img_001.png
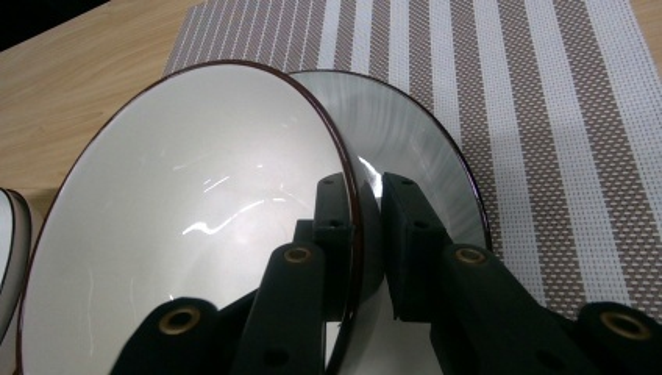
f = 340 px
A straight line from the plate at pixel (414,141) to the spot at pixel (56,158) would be 32.8cm long.
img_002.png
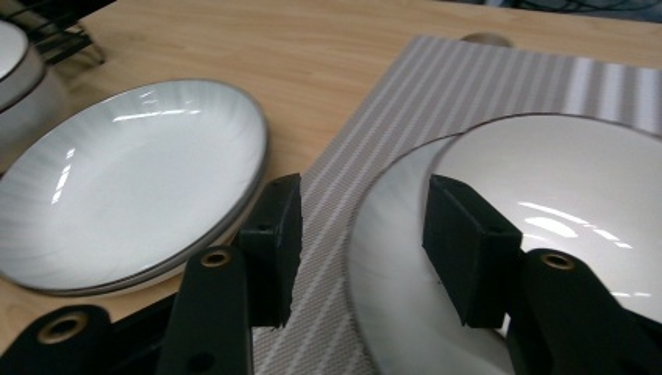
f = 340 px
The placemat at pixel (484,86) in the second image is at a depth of 29.0cm.
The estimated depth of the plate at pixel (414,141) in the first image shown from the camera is 13.1cm.
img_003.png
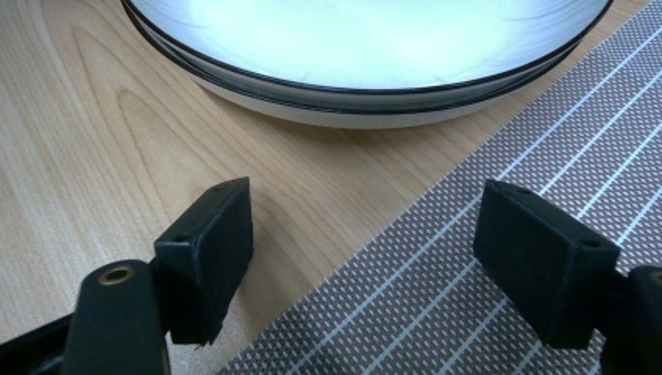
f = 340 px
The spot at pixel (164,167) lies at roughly 11.9cm from the camera.
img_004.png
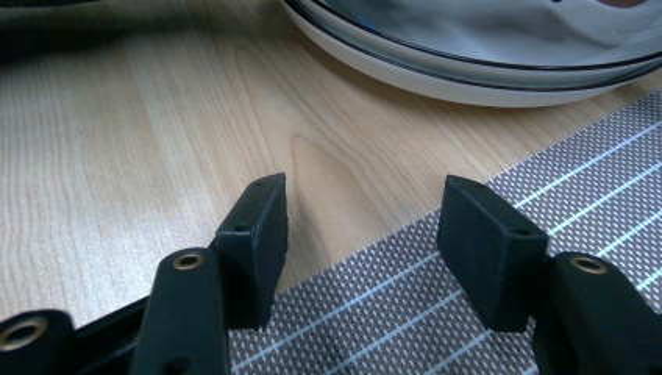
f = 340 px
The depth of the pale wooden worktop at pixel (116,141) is 12.8cm.
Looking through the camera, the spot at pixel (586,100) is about 14.1cm away.
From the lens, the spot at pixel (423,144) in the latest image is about 12.9cm away.
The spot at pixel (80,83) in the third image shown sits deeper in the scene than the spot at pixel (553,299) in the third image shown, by 7.2cm.
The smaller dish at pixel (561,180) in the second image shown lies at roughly 16.1cm from the camera.
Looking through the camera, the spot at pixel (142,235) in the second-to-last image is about 10.7cm away.
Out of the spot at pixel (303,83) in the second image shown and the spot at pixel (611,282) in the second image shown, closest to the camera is the spot at pixel (611,282) in the second image shown.
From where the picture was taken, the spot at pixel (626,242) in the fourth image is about 10.9cm away.
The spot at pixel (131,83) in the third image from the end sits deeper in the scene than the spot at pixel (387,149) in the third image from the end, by 10.7cm.
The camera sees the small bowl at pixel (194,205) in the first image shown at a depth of 18.7cm.
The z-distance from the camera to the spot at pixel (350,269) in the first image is 7.8cm.
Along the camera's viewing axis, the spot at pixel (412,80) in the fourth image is 10.9cm out.
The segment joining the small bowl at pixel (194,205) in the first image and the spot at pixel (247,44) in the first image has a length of 13.3cm.
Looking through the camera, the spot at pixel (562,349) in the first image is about 4.8cm away.
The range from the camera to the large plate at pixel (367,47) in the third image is 13.1cm.
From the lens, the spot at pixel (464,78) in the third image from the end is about 30.0cm away.
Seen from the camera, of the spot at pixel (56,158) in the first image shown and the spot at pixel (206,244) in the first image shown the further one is the spot at pixel (56,158) in the first image shown.
